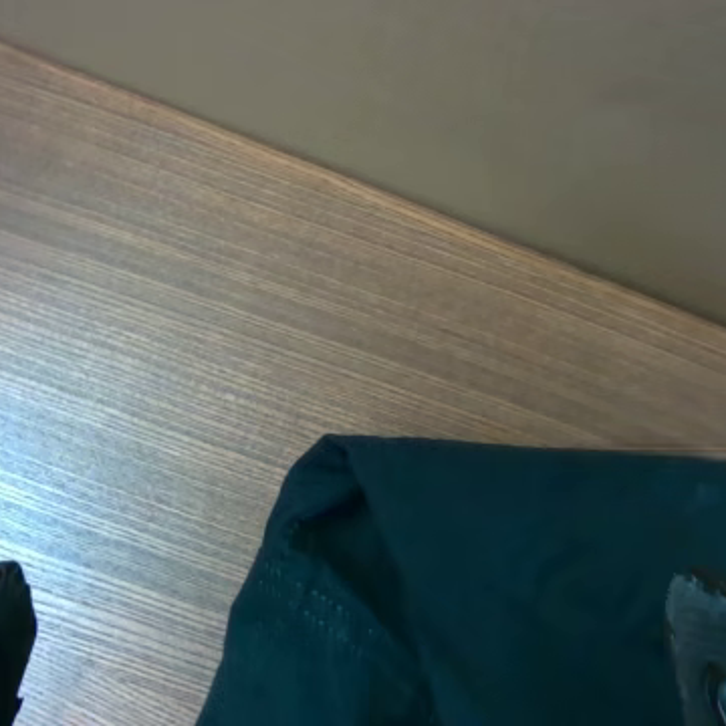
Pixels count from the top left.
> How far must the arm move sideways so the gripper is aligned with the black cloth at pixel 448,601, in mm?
33 mm right.
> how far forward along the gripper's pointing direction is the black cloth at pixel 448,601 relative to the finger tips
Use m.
About 0.094 m.
